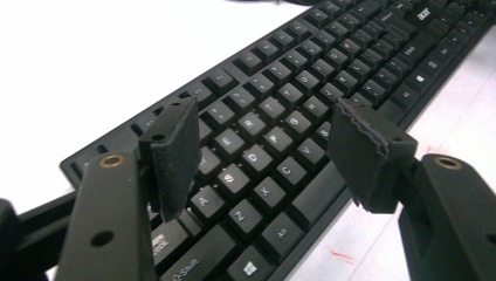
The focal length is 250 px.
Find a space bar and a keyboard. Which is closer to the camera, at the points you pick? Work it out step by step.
Space bar: pixel (316, 198), depth ≈ 14.2 cm
Keyboard: pixel (372, 52), depth ≈ 20.3 cm
Compare the depths: 14.2 < 20.3
Closer to the camera: space bar
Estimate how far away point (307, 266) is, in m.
0.141
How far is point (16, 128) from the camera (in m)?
0.166
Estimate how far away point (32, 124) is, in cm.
16.8
